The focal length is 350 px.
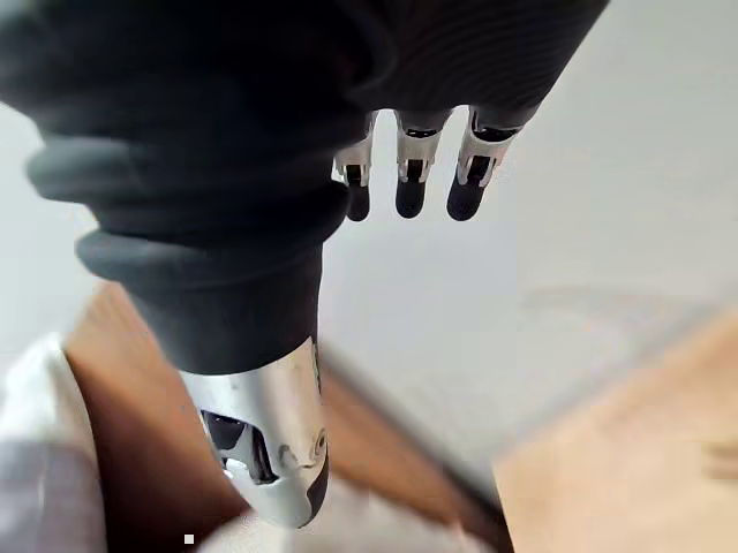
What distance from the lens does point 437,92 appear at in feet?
0.230

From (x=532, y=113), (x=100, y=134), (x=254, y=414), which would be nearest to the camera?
(x=100, y=134)

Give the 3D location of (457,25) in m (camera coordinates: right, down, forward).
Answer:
(0.015, -0.042, 0.055)

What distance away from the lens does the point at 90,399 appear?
1.187 feet

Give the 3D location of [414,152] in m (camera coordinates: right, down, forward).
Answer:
(0.025, -0.062, 0.157)

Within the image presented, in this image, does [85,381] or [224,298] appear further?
[85,381]

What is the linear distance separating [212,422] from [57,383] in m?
0.404

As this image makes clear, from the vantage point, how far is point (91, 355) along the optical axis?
0.354 meters

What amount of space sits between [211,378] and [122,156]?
39mm

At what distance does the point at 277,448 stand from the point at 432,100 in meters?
0.079

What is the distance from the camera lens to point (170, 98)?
3.9cm

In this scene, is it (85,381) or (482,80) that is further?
(85,381)

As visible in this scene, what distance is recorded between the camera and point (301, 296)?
63 mm

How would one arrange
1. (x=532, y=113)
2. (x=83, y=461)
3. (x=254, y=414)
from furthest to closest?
(x=83, y=461)
(x=532, y=113)
(x=254, y=414)

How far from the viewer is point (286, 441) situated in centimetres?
7.0

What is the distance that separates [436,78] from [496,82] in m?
0.014

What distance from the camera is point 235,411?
0.216 ft

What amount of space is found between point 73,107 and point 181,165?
0.013 meters

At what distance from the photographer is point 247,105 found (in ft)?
0.136

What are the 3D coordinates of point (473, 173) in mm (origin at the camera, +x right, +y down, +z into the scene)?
(48, -50, 147)

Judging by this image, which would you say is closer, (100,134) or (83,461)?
(100,134)

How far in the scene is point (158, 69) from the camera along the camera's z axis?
37 mm
